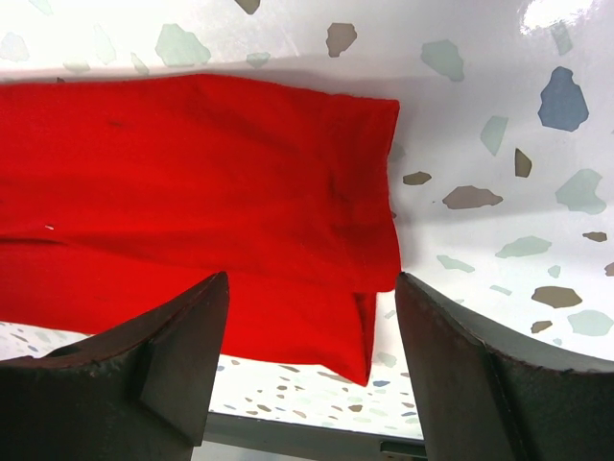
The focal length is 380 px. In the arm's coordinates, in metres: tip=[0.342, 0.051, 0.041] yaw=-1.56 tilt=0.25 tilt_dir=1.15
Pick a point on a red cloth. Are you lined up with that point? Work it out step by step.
Red cloth: at (144, 186)
Spot straight below the gripper: (325, 235)
Offset right in the picture ≈ -0.089 m
Offset up in the picture ≈ 0.009 m
Picture right, in the arm's axes = (cos(yaw), sin(yaw)) = (cos(-1.56), sin(-1.56)) = (0.011, -1.000)
Picture up, in the arm's axes = (-sin(yaw), cos(yaw)) = (1.000, 0.011)
Move = offset right · picture right + offset up · picture up = -0.089 · (0.011, -1.000) + 0.009 · (1.000, 0.011) = (0.008, 0.089) m
Target = tip + move = (0.342, 0.051) + (0.008, 0.089) = (0.350, 0.140) m
Distance to move = √(0.008² + 0.089²) = 0.089 m
Lined up (within 0.02 m)? 0.089 ≥ 0.02, so no
